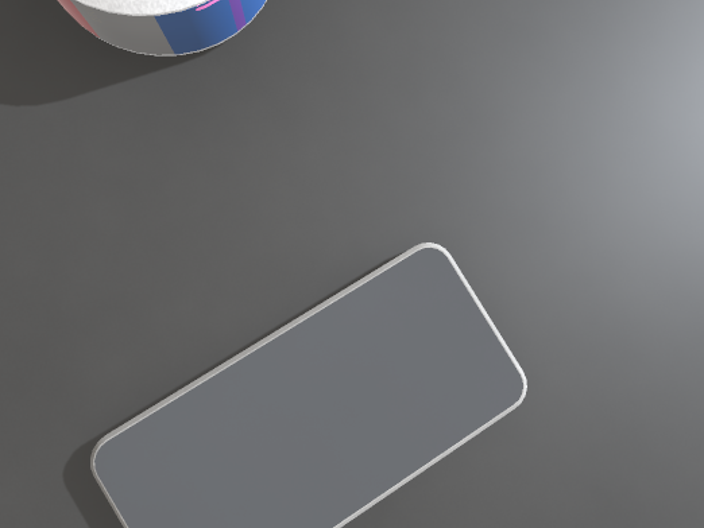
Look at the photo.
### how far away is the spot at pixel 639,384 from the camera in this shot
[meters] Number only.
0.200

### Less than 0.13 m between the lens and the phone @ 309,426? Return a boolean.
false

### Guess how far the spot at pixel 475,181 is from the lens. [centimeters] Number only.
20.5

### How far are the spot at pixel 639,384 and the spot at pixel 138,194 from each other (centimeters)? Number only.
19.9

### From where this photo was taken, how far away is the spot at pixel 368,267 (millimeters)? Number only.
199

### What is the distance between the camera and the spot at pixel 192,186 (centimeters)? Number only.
19.8

